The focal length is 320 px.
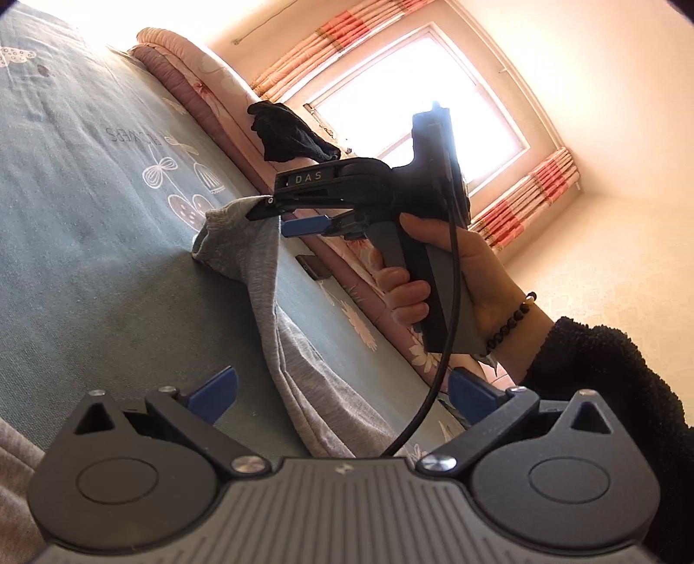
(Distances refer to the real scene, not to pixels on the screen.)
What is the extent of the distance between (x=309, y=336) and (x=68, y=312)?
1.205 feet

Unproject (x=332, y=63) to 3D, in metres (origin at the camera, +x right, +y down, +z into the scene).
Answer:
(-0.088, -1.791, 2.053)

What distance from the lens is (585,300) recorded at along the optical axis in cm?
163.2

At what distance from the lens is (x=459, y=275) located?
0.690 ft

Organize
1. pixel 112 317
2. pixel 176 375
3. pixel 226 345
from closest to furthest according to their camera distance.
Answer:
pixel 112 317 → pixel 176 375 → pixel 226 345

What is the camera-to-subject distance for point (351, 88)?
2280mm

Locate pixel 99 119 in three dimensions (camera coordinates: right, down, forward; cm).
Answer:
(-34.1, -24.3, 30.6)

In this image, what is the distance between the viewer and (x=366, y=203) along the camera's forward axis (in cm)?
23.5

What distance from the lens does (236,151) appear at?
0.839 metres

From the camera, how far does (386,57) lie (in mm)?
2185

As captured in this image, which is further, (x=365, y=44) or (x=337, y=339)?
(x=365, y=44)

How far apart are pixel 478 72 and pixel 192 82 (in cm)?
250.1

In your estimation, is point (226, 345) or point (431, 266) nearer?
point (431, 266)

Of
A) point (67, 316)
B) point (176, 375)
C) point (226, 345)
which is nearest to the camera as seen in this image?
point (67, 316)

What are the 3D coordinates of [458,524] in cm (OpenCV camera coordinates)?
(2.0, 4.0, 4.3)

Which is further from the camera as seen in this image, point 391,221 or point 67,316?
point 391,221

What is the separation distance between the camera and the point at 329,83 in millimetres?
2191

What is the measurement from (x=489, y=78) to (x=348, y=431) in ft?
9.885

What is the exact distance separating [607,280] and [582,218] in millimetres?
951

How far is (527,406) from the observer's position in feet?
0.256

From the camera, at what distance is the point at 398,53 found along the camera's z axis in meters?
2.173

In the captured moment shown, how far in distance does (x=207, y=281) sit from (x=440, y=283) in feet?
0.835

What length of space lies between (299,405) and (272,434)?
0.050m
